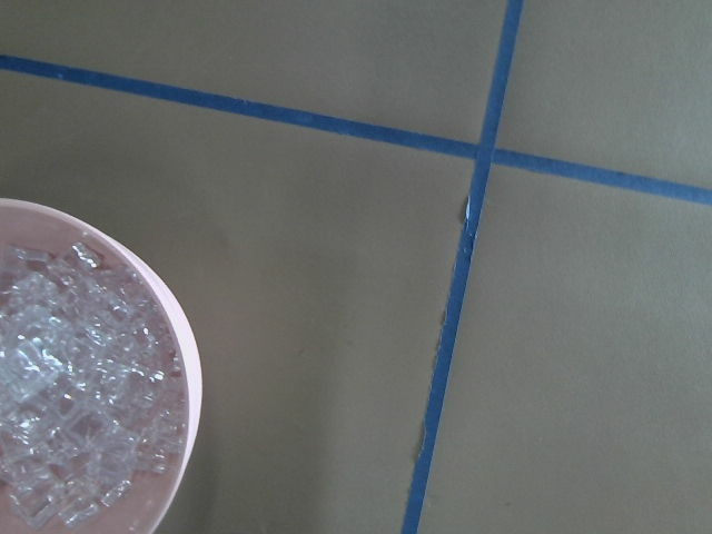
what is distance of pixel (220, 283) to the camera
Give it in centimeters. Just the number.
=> 34.2
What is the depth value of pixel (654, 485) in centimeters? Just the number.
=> 33.2
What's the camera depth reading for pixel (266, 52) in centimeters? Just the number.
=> 34.2
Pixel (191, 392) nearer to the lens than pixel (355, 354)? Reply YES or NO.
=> YES
